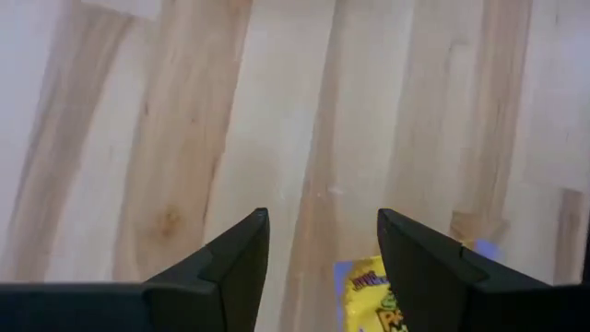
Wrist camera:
Ranking the spot at pixel (87, 162) and the spot at pixel (474, 92) by depth, the farther comes out as the spot at pixel (474, 92).
Ranking the spot at pixel (481, 60) and the yellow candy located at (383, 295) by depth, the farther comes out as the spot at pixel (481, 60).
The picture puts the spot at pixel (422, 134) at a depth of 0.173m.
